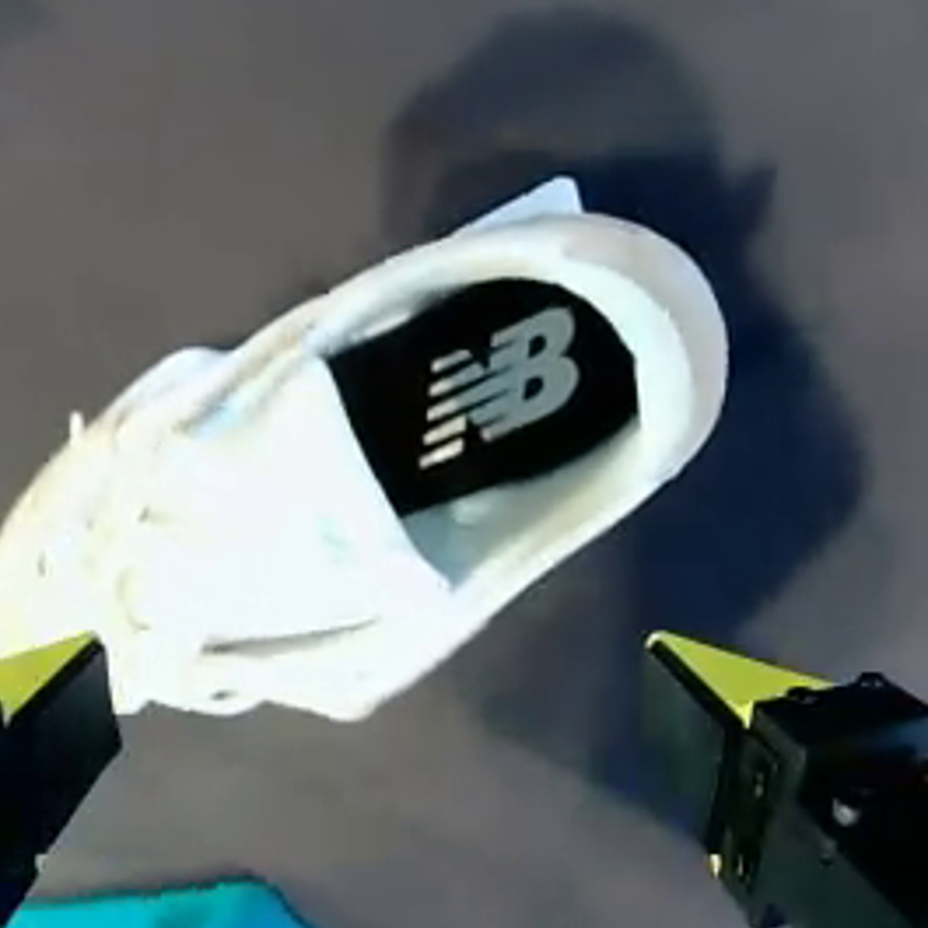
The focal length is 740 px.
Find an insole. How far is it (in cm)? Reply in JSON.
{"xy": [506, 376], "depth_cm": 21.8}
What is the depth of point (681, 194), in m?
0.240
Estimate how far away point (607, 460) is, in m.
0.187
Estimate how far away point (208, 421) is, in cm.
17.5
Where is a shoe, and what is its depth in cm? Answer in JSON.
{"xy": [302, 509], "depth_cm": 17.1}
